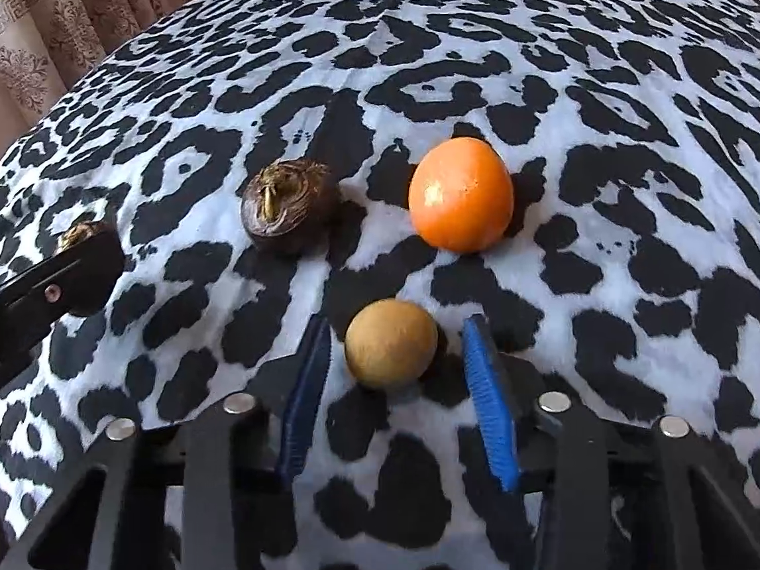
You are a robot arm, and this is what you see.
Which object is physically narrower, the tan round fruit at [391, 344] or the orange at [461, 195]?
tan round fruit
If the tan round fruit at [391, 344] had to go to where the orange at [461, 195] is, what would the move be in the camera's left/right, up/down and forward/back directions? (Unit: centimetres) Roughly is fine. Use signs: + is left and down and forward.
[-2, -4, +2]
